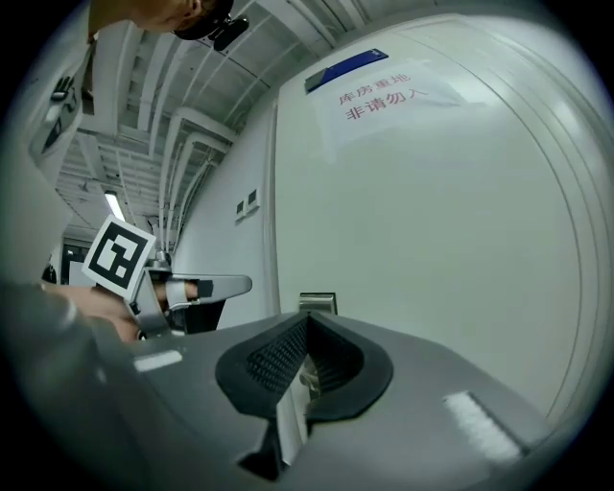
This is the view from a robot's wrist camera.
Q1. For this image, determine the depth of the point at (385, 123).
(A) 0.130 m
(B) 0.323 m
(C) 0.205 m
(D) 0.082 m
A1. C

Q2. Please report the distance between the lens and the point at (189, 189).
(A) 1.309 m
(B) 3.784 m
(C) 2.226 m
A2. A

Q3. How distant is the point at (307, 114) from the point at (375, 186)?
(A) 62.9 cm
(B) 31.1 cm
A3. B

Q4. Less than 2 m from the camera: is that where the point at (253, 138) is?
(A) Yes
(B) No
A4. A

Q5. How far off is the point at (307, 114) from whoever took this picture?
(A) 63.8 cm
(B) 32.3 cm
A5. B

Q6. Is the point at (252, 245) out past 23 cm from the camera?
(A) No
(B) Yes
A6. B

